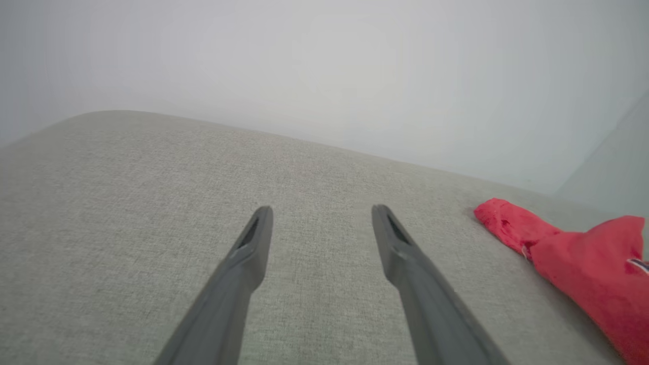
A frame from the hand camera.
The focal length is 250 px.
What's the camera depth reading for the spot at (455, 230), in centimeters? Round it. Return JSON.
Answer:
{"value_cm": 26}
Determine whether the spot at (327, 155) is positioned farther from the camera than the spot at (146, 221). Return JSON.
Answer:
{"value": true}
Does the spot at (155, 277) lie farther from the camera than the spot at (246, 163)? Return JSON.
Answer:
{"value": false}
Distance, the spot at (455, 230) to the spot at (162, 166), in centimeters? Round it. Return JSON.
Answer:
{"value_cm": 31}
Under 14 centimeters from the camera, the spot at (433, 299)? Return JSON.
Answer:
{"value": true}
